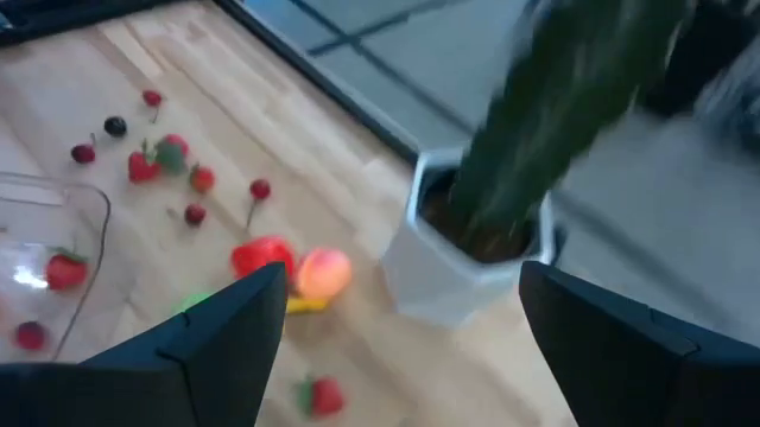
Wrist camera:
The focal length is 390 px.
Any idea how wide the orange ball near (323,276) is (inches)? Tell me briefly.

Looks like 2 inches.

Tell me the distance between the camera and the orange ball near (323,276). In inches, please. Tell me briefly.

15 inches.

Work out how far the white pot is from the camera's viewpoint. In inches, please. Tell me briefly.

13 inches, roughly.

